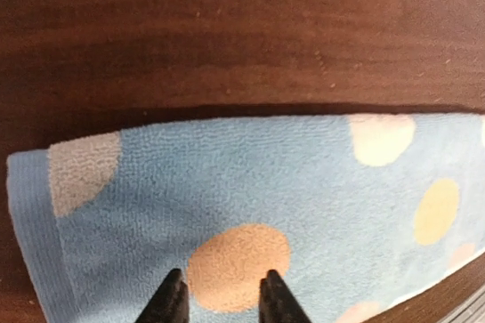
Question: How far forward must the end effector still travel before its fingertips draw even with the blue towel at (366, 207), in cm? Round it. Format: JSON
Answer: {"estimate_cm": 4}

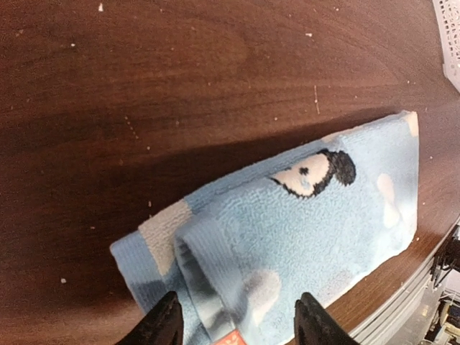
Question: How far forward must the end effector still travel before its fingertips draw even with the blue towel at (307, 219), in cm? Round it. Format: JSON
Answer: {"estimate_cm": 3}

